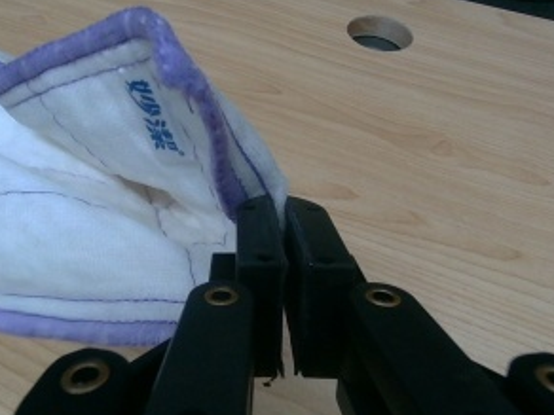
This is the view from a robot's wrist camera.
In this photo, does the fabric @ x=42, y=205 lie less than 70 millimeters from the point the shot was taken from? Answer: no
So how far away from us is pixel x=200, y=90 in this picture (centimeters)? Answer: The camera is 9.2 centimeters from pixel x=200, y=90.
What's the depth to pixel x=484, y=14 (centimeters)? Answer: 35.7 centimeters or so.
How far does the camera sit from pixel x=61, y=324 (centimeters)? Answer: It's 15.0 centimeters away.
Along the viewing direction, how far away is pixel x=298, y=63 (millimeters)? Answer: It's about 293 millimeters away.
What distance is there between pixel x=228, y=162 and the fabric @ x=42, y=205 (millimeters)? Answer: Best guess: 89 millimeters.
